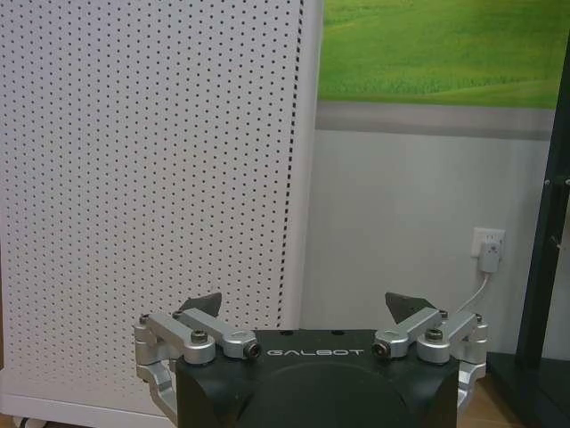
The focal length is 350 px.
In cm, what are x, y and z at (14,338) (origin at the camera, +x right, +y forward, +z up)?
(-50.1, 64.3, -21.8)

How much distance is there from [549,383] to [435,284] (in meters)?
0.346

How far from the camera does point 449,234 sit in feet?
3.345

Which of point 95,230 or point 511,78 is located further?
point 511,78

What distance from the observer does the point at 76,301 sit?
619 millimetres

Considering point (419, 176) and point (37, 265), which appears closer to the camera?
point (37, 265)

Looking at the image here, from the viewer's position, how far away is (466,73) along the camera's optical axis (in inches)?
37.72

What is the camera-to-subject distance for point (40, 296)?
626mm

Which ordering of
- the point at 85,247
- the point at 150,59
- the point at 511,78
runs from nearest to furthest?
the point at 150,59
the point at 85,247
the point at 511,78

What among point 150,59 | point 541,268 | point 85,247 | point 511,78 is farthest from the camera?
point 511,78

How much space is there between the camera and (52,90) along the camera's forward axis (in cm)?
57.8

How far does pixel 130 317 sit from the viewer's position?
611mm

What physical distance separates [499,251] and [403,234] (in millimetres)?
258

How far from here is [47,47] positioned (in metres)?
0.571

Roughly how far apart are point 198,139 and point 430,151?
2.326ft

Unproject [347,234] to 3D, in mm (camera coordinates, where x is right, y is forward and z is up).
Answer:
(187, 1065, -45)

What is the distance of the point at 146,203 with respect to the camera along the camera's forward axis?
0.582m

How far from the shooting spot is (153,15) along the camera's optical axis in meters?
0.545

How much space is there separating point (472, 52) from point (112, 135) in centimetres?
93.5

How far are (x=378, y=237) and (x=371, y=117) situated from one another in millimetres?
353

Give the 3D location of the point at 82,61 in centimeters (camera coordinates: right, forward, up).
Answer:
(-33.2, 56.7, 25.8)

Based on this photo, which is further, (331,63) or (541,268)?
(331,63)

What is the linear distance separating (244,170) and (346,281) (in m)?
0.641
